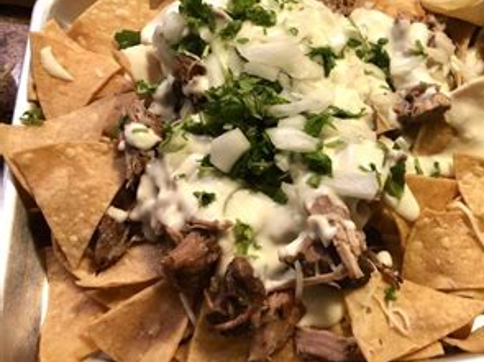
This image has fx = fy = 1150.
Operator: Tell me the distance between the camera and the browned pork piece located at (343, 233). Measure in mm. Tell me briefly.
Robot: Roughly 627 millimetres from the viewpoint.
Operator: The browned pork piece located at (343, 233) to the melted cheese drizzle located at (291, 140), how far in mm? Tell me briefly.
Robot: It comes to 63 millimetres.
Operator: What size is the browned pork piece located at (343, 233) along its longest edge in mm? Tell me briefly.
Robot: Probably 50 millimetres.
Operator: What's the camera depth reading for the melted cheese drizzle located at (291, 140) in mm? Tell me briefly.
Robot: Maybe 650 millimetres.
